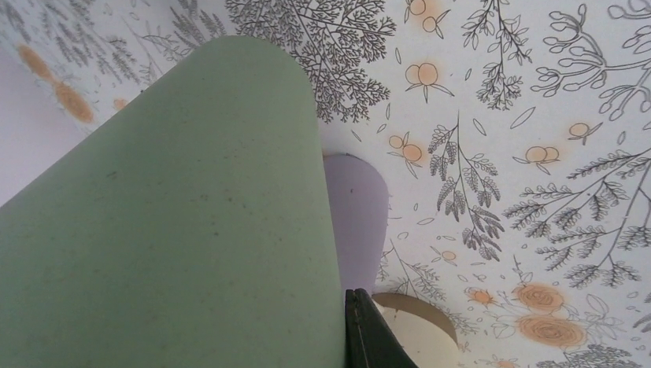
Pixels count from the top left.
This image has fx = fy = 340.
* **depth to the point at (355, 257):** 0.171 m
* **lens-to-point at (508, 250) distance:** 0.211 m
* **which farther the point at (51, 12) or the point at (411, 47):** the point at (51, 12)
